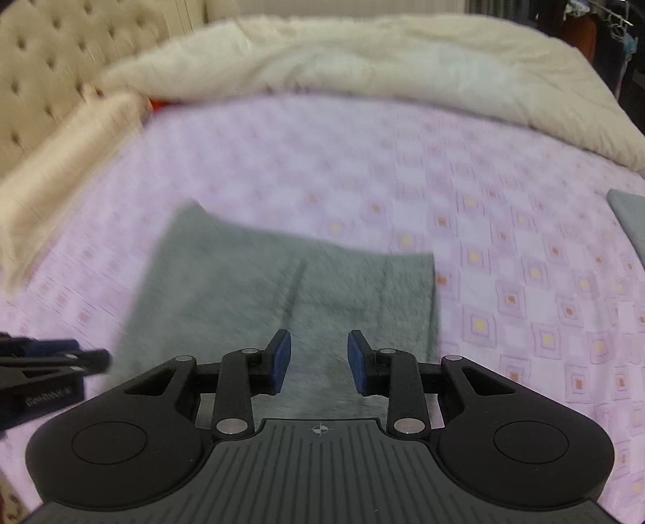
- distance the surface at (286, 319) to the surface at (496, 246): 23.1 centimetres
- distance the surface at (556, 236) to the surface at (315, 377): 32.6 centimetres
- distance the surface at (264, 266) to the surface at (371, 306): 10.5 centimetres
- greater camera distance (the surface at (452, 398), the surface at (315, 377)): the surface at (315, 377)
